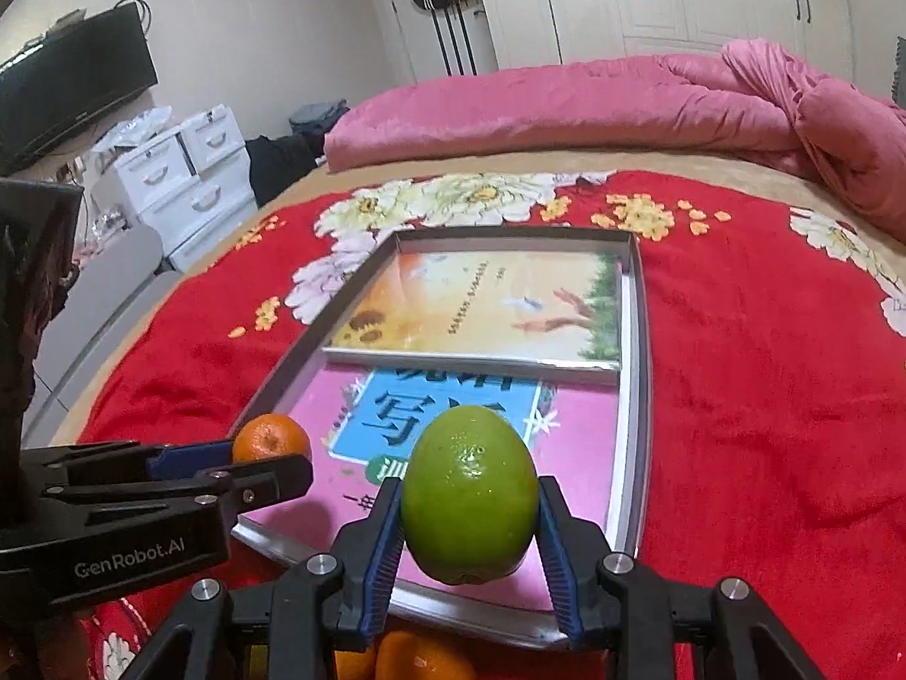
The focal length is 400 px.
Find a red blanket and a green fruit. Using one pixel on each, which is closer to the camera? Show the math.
Red blanket: at (792, 397), depth ≈ 18.2 cm
Green fruit: at (470, 479), depth ≈ 10.0 cm
Depths: 10.0 < 18.2
Closer: green fruit
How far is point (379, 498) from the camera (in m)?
0.10
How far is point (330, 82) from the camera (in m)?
1.95
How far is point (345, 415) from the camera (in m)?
0.25
